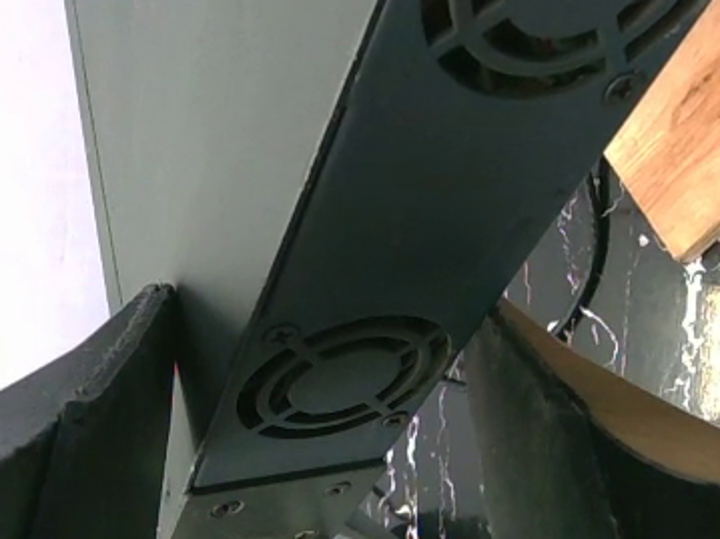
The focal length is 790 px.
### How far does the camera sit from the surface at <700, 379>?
404 millimeters

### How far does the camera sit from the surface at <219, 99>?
117 millimeters

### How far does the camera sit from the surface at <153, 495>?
120 millimeters

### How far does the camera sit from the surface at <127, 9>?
183 millimeters

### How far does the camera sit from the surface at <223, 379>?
121 millimeters

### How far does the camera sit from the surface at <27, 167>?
877 millimeters

